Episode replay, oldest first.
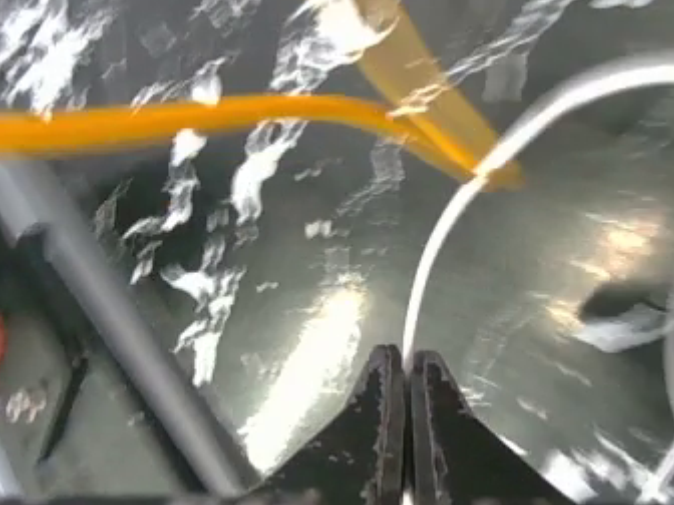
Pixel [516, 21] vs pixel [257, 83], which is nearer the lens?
pixel [516, 21]
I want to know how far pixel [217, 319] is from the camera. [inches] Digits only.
10.2
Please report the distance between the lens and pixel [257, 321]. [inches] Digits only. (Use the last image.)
9.6
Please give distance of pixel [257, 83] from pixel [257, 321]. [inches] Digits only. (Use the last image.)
2.8
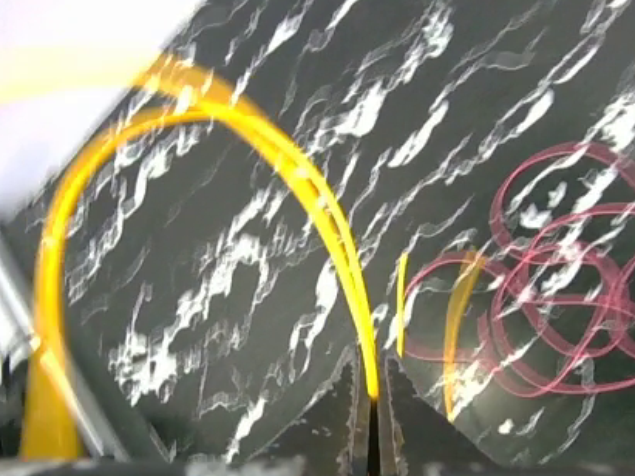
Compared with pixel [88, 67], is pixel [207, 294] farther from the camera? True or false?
False
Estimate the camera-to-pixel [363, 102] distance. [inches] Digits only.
18.8
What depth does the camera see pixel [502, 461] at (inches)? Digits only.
3.0
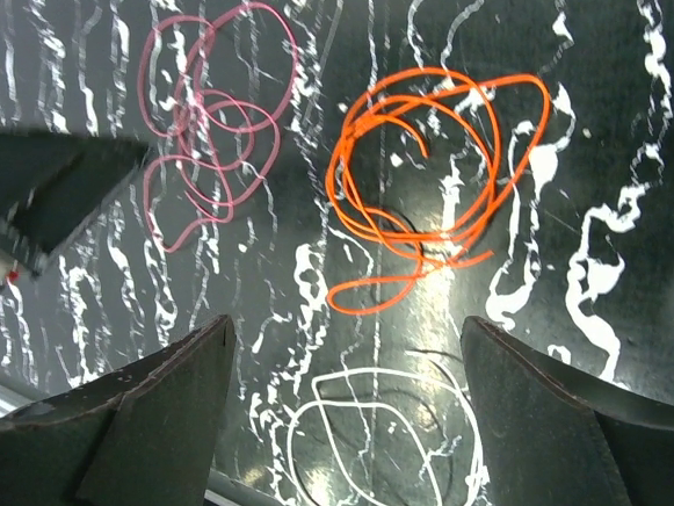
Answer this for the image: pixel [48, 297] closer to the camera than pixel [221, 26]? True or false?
False
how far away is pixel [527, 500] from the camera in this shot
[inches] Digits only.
3.6
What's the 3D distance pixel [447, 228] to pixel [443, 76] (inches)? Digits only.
3.2
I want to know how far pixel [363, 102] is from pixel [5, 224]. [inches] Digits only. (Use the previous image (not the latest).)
15.8
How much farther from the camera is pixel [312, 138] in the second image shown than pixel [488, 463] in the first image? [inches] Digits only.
15.8
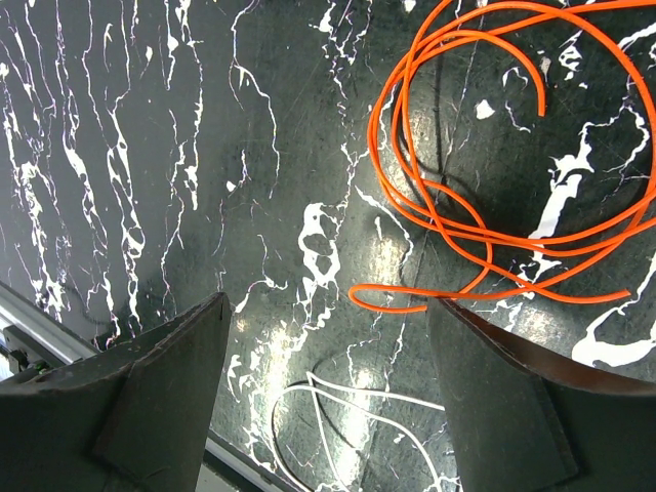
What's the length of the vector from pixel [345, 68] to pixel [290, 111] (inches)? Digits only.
1.3
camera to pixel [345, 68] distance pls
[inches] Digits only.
6.7
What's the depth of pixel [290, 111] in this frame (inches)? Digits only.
7.4
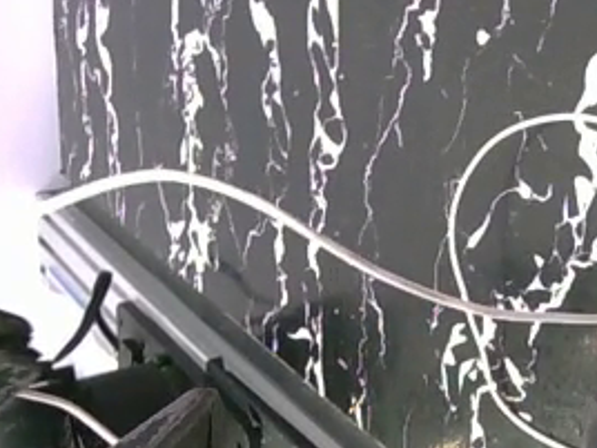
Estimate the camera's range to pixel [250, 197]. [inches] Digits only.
18.5
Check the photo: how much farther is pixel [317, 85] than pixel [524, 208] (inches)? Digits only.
4.1
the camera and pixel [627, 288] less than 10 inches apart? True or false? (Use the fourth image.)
True
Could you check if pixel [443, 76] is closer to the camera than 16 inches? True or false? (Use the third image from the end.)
True
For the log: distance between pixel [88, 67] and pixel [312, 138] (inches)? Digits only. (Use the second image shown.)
11.7
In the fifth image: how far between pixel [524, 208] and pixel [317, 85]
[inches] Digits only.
5.5
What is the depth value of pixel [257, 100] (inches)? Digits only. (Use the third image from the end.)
12.4
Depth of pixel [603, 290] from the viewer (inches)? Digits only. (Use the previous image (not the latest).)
5.6
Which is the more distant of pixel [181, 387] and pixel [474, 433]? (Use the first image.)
pixel [181, 387]
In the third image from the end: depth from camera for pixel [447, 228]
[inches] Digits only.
9.9
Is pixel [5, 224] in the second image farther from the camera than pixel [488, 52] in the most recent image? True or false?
True
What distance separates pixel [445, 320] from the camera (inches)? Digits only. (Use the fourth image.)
5.0
